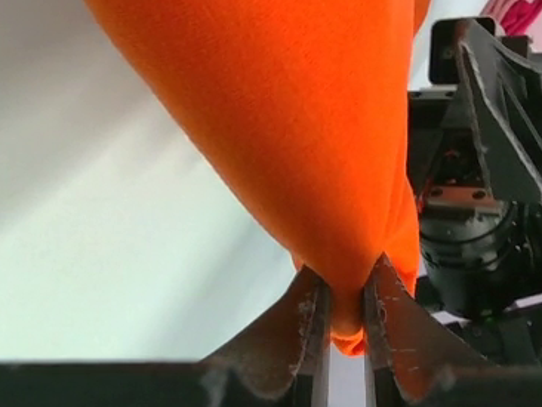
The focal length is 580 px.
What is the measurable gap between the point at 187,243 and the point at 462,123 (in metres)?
0.151

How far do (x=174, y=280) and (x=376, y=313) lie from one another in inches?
6.85

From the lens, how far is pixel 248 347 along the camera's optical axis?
86mm

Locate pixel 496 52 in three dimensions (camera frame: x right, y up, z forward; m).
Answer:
(0.092, 0.062, 0.226)

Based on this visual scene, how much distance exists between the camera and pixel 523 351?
0.298m

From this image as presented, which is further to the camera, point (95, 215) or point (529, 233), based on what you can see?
point (529, 233)

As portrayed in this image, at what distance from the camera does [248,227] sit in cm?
31.1

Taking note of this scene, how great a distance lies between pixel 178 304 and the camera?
281 mm

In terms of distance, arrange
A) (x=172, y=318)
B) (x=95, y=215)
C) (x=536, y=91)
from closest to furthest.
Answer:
(x=95, y=215)
(x=536, y=91)
(x=172, y=318)

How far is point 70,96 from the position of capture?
15.4 centimetres

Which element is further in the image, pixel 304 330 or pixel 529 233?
pixel 529 233

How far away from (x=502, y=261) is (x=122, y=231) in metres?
0.207

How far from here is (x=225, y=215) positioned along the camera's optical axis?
0.277 m

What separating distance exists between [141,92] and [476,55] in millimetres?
120

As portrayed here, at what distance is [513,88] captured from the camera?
9.17 inches

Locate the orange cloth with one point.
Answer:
(274,56)

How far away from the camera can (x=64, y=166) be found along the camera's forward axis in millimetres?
165

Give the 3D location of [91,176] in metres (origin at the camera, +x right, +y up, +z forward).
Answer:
(-0.052, 0.008, 0.177)
